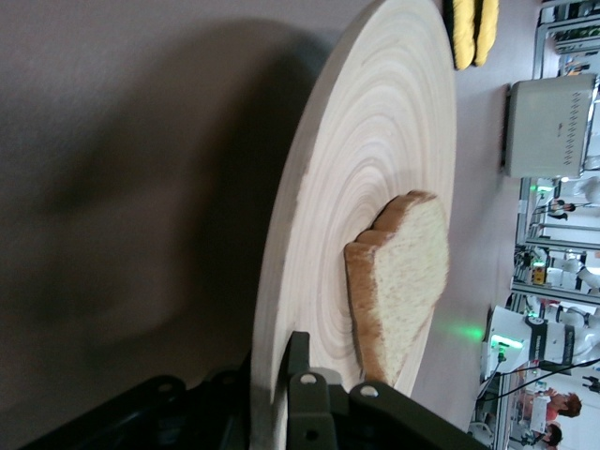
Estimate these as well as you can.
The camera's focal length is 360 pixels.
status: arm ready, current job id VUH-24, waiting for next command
- What's the range from the camera to the plate at 375,187? Tell me briefly.
- The depth is 244mm.
- Estimate the camera's range to the bread at 403,281. Tell me briefly.
- Roughly 258mm from the viewpoint.
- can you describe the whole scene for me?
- a slice of bread sits on a round, light wooden plate on a brownish table, with a black gripper reaching in at the edge of the plate. the view is turned sideways, and there's a pale boxy appliance and something black and yellow further along the table. in the background there's a busy lab-like room with metal frames, equipment and a few people.
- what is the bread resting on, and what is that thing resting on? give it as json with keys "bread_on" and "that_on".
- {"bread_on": "round wooden plate", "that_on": "table"}
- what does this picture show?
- a sideways view of a black gripper at a round wooden plate holding a slice of bread, with a lab-like workspace behind it.
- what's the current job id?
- VUH-24
